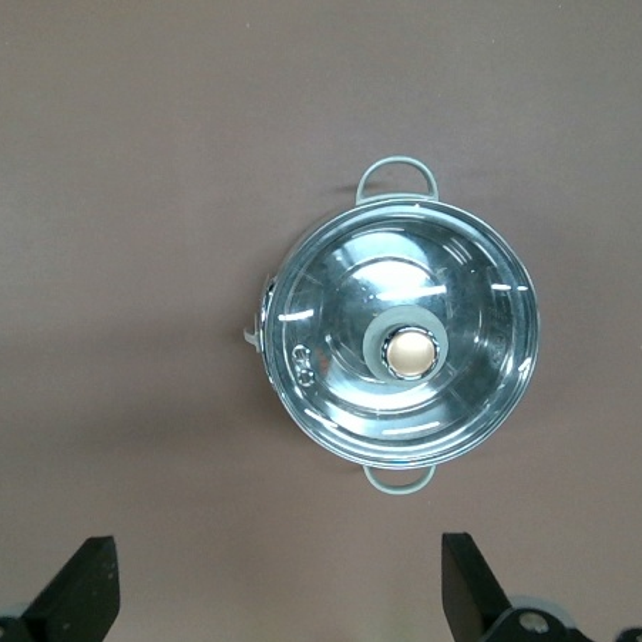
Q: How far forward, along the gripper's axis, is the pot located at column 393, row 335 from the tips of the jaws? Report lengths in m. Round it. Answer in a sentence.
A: The approach depth from the fingertips to the pot located at column 393, row 335 is about 0.28m.
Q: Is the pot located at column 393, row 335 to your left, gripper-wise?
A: no
